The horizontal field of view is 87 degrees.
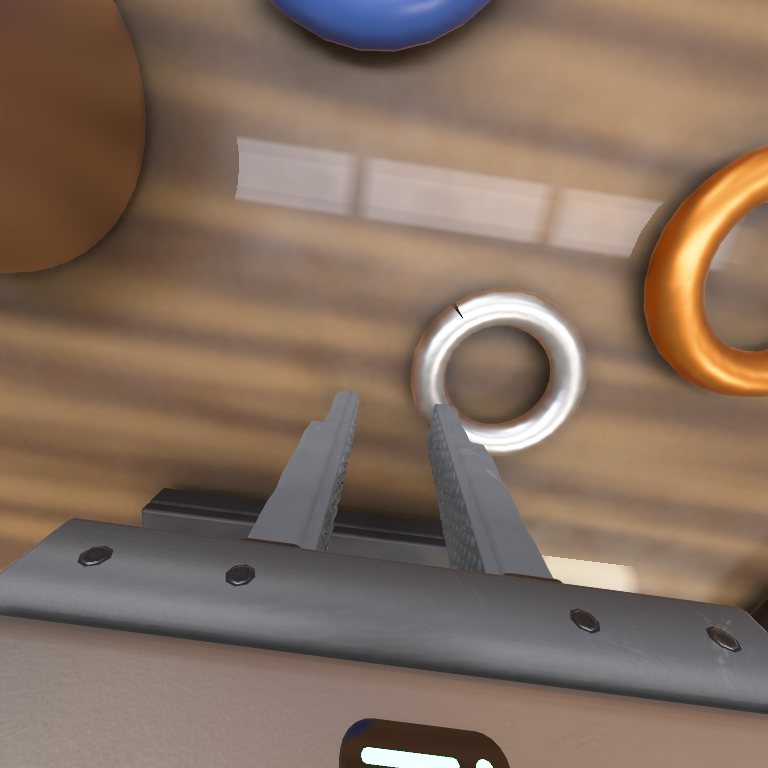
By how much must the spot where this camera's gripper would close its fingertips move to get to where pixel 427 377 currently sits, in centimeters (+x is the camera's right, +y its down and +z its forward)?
(1.7, -2.1, -0.7)

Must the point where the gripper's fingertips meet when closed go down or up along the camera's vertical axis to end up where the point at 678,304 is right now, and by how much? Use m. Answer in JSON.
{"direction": "up", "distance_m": 0.055}

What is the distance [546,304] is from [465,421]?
0.07m

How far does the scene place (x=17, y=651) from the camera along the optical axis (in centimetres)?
4.9

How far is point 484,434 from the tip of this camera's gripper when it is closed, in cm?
4.9

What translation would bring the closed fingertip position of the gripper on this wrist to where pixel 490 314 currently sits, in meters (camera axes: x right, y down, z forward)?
(0.045, -0.051, -0.018)

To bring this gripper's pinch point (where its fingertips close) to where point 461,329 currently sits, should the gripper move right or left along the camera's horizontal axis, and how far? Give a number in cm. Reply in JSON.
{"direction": "right", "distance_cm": 3.2}

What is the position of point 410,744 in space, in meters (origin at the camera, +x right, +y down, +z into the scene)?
(0.003, 0.041, 0.045)

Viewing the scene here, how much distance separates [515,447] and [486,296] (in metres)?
0.08

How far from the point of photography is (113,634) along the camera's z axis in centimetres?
5.4

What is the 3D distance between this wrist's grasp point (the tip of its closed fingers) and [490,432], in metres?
0.05

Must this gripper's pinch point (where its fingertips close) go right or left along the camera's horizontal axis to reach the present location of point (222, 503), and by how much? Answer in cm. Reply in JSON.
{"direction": "left", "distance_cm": 9.5}

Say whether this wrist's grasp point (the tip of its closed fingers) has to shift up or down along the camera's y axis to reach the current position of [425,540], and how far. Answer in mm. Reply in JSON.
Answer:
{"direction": "down", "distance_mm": 67}

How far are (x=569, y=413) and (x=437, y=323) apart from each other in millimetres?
82

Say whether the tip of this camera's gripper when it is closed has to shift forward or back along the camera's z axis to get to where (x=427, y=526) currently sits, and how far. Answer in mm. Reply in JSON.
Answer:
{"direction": "forward", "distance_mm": 22}

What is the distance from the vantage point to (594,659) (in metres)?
0.06

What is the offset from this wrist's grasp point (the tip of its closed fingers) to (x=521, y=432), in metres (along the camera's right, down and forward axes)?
(0.067, 0.007, 0.001)

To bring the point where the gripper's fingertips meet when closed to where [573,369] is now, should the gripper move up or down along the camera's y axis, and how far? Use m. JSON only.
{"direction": "up", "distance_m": 0.025}

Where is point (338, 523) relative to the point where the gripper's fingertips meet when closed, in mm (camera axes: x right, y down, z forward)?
(-30, 59, 14)

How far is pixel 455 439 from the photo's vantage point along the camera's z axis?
161mm
